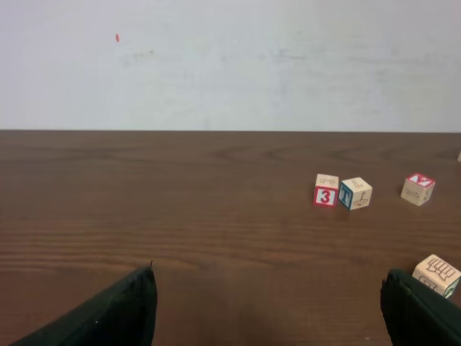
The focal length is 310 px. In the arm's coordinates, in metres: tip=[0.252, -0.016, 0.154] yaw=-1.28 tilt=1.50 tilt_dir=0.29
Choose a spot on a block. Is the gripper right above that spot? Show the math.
Block: pixel (435, 273)
Where the gripper would land: below the image
Gap right in the image ~ 0.159 m
Gap up in the image ~ 0.133 m
Image right, in the arm's axes = (cos(yaw), sin(yaw)) = (cos(-1.28), sin(-1.28)) = (0.287, -0.958)
Image up, in the arm's axes = (-sin(yaw), cos(yaw)) = (0.958, 0.287)
Move = gap right * image right + gap up * image up = 0.159 * (0.287, -0.958) + 0.133 * (0.958, 0.287) = (0.173, -0.114) m
New position = tip + move = (0.252, -0.016) + (0.173, -0.114) = (0.425, -0.130) m
Length of the move = sqrt(0.173**2 + (-0.114)**2) = 0.207 m
Lined up (within 0.02 m)? 0.207 >= 0.02, so no
